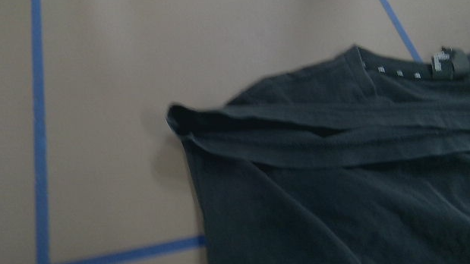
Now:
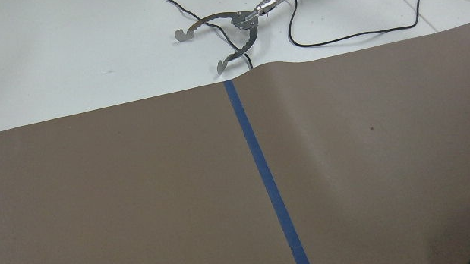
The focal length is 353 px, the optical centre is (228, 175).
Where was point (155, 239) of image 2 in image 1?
out of view
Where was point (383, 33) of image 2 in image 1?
out of view
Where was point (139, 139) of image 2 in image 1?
out of view
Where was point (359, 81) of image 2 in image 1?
out of view
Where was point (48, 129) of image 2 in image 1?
out of view
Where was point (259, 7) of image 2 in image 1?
out of view
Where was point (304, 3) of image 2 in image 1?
out of view
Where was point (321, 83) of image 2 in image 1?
out of view
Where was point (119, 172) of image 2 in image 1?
out of view
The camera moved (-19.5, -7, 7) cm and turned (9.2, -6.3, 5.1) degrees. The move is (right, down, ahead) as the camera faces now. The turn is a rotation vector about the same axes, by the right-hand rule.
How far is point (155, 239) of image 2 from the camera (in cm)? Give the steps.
Same point in image 1: out of view, so can't triangulate
Depth by eye ≈ 30.3 cm
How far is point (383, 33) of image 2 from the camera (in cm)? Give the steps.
Same point in image 1: out of view, so can't triangulate
Depth by eye ≈ 61.2 cm
